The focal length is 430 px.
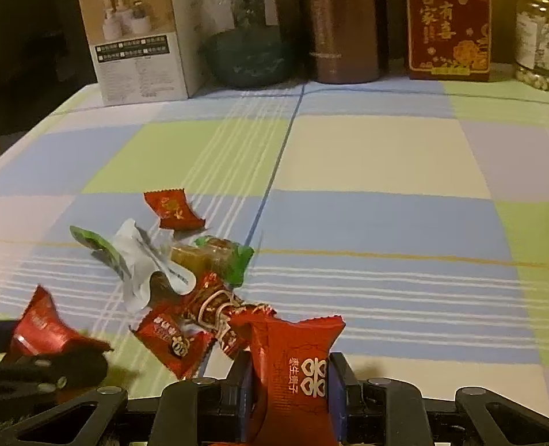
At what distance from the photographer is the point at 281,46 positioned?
509mm

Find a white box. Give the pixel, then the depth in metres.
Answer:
[147, 34], 0.487 metres

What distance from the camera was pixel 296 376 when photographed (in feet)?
0.415

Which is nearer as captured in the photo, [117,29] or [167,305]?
[167,305]

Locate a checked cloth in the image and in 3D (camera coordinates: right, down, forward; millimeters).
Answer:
[377, 160], at (87, -54, 356)

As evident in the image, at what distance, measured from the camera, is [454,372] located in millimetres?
185

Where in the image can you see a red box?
(448, 14)

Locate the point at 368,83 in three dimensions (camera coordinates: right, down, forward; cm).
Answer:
(11.5, -17.4, 50.8)

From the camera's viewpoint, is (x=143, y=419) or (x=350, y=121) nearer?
(x=143, y=419)

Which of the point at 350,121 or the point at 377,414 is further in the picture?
the point at 350,121

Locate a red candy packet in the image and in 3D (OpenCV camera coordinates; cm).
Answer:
(296, 380), at (0.7, 4.8, 12.6)

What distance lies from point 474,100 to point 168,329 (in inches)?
16.28

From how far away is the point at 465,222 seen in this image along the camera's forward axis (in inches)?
10.83

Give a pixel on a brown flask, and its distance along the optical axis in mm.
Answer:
(339,4), 461 mm

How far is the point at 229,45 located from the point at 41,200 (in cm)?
28.9

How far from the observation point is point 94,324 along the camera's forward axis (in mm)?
243

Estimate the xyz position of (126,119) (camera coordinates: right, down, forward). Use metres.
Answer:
(-0.185, -0.132, 0.512)

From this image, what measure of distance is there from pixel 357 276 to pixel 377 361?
0.062m

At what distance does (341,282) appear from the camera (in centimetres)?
24.7

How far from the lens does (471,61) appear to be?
1.549ft

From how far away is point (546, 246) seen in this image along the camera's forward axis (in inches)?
9.62

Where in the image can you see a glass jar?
(248, 22)

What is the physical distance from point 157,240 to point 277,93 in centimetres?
28.2
